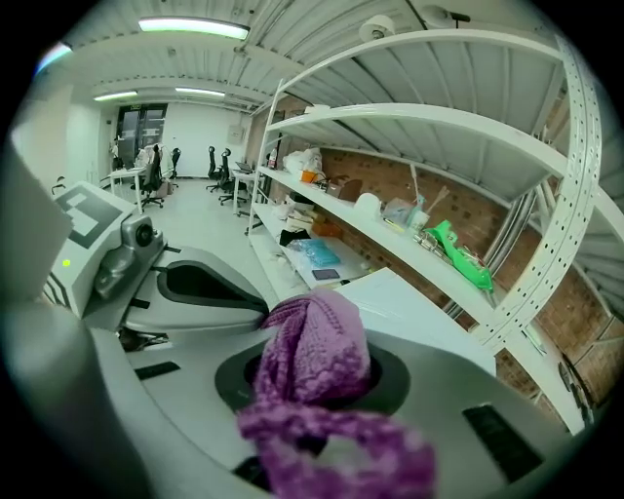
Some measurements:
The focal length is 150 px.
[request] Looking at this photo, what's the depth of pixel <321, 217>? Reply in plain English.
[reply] It's 1461 mm away.
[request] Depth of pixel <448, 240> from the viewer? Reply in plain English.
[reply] I'd estimate 359 mm.
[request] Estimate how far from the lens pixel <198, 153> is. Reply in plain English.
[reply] Somewhere near 3516 mm.
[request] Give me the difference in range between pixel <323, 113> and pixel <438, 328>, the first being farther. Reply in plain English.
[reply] It's 413 mm deeper.
